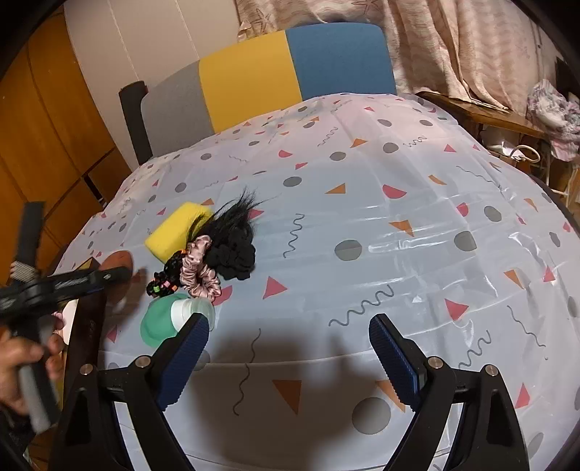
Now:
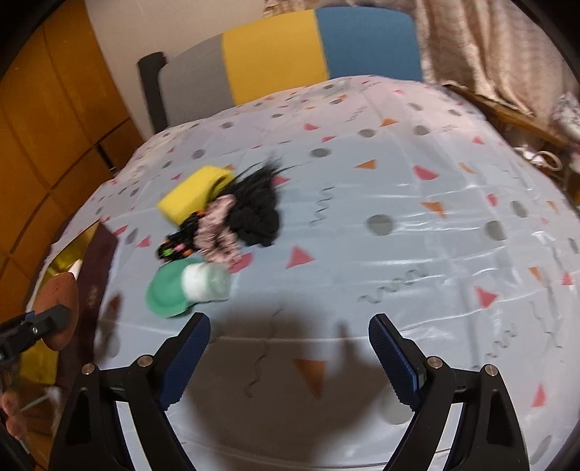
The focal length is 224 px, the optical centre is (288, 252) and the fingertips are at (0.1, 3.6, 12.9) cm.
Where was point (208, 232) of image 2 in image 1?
[189, 270]
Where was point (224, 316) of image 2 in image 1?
[210, 345]
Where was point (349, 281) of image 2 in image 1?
[320, 307]
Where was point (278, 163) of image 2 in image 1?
[252, 197]
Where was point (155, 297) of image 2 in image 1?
[148, 330]
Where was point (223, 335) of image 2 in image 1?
[210, 362]
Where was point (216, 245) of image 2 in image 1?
[199, 281]
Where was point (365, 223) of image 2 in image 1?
[335, 249]
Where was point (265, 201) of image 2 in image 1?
[239, 239]
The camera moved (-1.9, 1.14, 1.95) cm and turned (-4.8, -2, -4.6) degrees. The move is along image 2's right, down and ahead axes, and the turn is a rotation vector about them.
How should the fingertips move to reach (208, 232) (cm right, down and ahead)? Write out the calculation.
Match in image 1: (189, 270)
Lens distortion: too large to triangulate
Estimated depth ~ 19.7 cm
Right of the camera ~ -7.4 cm
Down from the camera ~ -1.9 cm
From the fingertips = (right, down, depth) - fingertips = (-7.4, -1.9, 19.7) - (0.1, 3.6, 12.9) = (-7.5, -5.5, 6.8) cm
Between the fingers? no
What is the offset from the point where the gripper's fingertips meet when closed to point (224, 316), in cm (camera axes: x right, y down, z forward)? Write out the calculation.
Match in image 1: (210, 345)
Lens distortion: too large to triangulate
Estimated depth ~ 18.8 cm
Right of the camera ~ -5.7 cm
Down from the camera ~ 5.6 cm
From the fingertips = (right, down, depth) - fingertips = (-5.7, 5.6, 18.8) - (0.1, 3.6, 12.9) = (-5.8, 2.0, 5.9) cm
Between the fingers? no
